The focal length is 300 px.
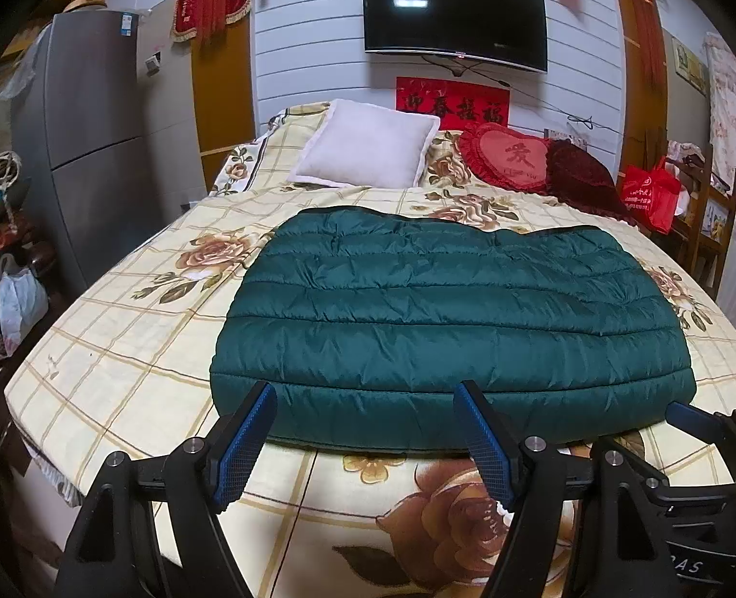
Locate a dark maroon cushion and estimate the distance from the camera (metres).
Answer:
[583,180], 0.960 metres

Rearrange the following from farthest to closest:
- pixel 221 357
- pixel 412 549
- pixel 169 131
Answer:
pixel 169 131
pixel 221 357
pixel 412 549

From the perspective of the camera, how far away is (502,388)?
0.164 m

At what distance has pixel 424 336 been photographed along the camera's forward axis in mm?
182

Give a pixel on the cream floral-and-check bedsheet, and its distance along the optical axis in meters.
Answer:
(125,349), 0.285 meters

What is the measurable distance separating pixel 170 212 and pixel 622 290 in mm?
1956

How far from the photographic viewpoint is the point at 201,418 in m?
0.219

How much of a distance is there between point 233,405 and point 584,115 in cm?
158.6

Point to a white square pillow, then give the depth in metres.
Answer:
(367, 149), 0.827 metres

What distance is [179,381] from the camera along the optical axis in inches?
9.91

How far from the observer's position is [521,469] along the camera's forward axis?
0.063 m

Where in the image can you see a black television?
(454,26)

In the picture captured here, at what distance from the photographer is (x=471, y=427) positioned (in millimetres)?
91

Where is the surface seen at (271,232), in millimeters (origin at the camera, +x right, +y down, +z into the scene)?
(-175, -121, 513)

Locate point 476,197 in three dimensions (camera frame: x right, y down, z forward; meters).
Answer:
(0.298, -0.281, 0.746)

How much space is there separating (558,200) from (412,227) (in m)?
0.968

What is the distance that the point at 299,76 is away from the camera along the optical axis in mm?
1007

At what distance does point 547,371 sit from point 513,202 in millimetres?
710

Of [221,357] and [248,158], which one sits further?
[248,158]

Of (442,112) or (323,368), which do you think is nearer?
(323,368)

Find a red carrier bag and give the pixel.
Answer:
(651, 195)

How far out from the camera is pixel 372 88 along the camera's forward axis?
1021mm

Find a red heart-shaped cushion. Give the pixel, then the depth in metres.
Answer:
(506, 157), 0.996 metres
